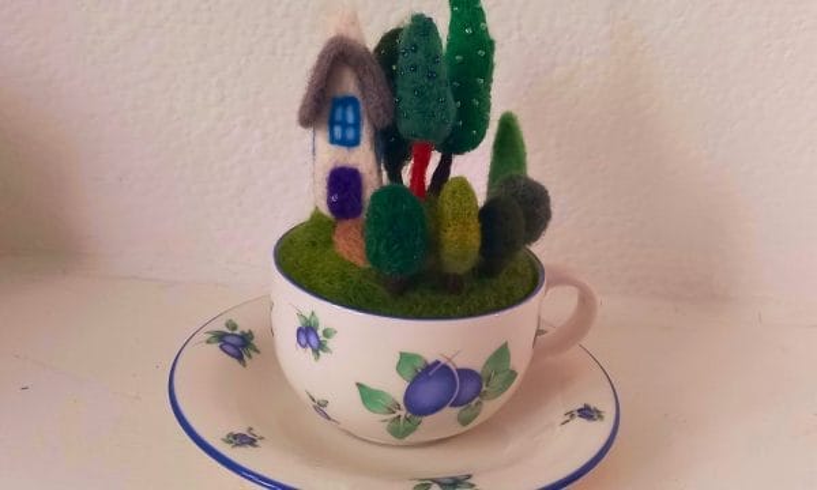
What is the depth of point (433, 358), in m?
0.35
